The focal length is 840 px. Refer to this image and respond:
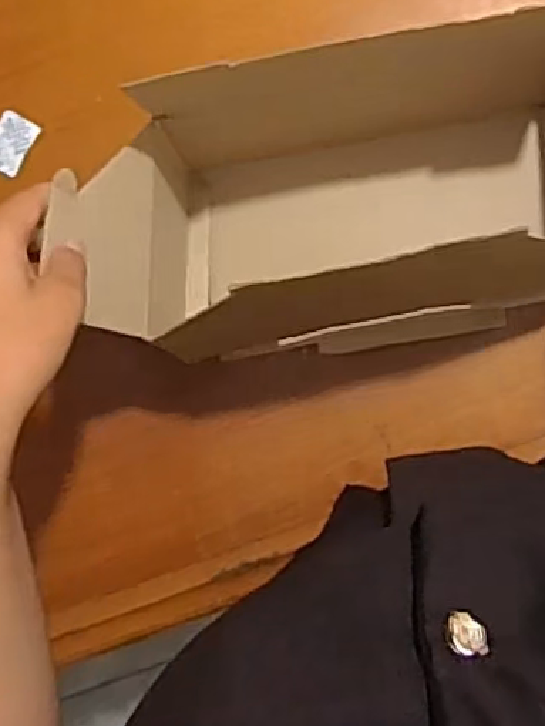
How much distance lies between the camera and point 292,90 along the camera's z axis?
577 millimetres

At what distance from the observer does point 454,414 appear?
0.574 metres

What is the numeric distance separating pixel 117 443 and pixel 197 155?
0.676 feet

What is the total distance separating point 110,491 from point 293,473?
12.5 centimetres

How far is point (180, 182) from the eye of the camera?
0.576m

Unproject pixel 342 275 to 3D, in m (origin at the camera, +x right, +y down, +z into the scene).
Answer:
(0.049, -0.062, 0.576)

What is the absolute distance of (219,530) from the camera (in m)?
0.598

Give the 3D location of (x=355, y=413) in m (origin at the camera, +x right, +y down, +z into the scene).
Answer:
(0.058, 0.033, 0.584)

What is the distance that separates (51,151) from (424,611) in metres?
0.467

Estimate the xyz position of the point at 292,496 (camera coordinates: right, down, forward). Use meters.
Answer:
(0.016, 0.089, 0.592)

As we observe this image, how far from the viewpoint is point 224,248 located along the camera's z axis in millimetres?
590

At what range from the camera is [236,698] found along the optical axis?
0.991 feet

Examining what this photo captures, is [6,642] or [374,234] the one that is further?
[374,234]

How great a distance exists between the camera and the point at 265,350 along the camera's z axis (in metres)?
0.587

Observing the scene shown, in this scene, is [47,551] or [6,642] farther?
[47,551]

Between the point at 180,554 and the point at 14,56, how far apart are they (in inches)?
14.57

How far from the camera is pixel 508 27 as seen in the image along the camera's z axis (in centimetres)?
54.2

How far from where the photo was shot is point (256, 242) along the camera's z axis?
592 millimetres

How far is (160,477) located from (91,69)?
29.5 centimetres

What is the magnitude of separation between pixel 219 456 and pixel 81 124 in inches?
10.17
